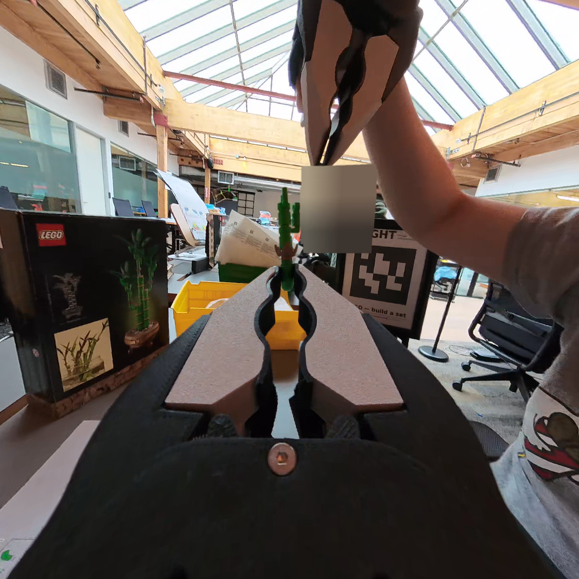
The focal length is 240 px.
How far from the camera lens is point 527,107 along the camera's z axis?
448.7 cm

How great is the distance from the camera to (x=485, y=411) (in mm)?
1533

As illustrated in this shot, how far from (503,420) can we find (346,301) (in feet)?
6.64

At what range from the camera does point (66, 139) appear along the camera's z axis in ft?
15.60

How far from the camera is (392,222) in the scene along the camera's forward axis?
2.006 feet

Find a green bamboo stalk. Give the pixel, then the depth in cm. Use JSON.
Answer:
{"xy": [286, 225], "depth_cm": 14.2}

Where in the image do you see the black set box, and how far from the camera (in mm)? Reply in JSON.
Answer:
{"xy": [87, 300], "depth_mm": 327}

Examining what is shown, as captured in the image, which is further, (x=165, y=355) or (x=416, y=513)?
(x=165, y=355)

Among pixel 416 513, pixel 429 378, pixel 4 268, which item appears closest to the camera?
pixel 416 513

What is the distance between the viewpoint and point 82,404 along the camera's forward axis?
0.35 metres

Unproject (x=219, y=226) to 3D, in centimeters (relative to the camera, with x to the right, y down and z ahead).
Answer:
(-34.6, -31.5, 120.4)

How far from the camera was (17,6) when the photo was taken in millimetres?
3411

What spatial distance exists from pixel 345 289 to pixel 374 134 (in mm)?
465

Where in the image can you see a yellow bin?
(200, 304)

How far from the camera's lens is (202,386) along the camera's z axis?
0.07 m

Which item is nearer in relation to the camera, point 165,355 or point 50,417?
point 165,355

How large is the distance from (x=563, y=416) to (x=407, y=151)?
1.108ft

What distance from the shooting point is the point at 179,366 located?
0.245 ft

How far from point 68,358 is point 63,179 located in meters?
6.49

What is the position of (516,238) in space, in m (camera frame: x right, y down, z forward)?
(0.284, -0.065, 0.305)
